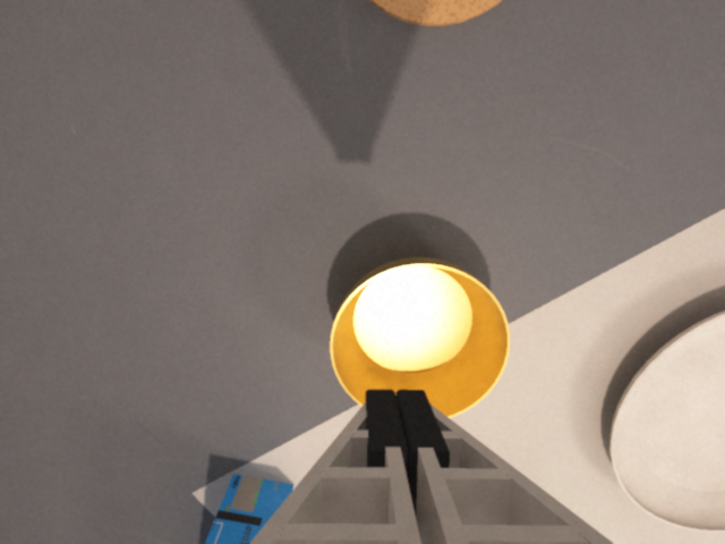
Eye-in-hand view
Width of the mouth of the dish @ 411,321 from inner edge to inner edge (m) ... 0.087 m
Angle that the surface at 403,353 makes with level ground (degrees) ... 0°
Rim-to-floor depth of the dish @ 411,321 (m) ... 0.032 m
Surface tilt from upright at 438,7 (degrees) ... 90°
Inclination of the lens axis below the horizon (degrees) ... 72°
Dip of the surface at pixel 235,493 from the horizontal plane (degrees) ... 90°
